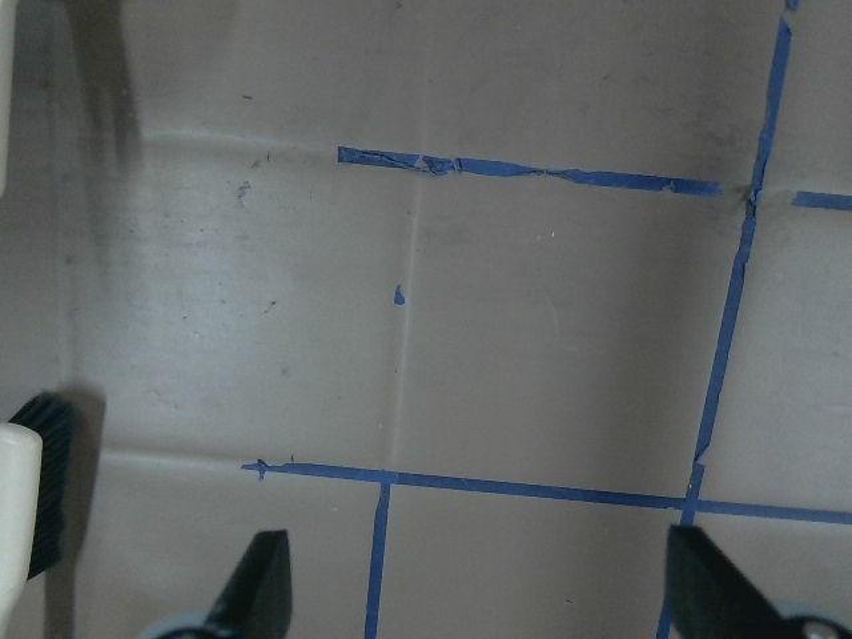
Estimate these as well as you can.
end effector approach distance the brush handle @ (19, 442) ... 26 cm
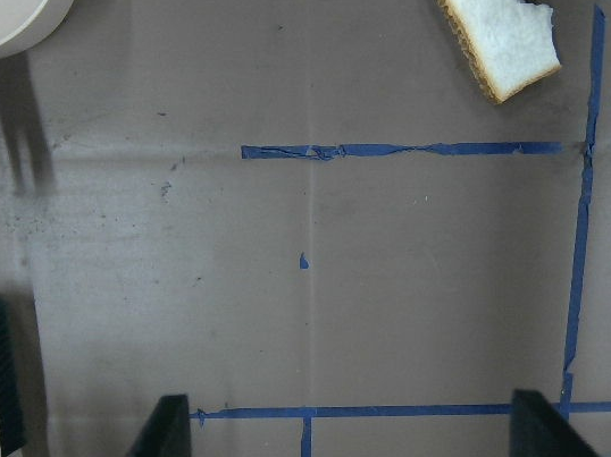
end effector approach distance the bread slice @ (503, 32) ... 27 cm
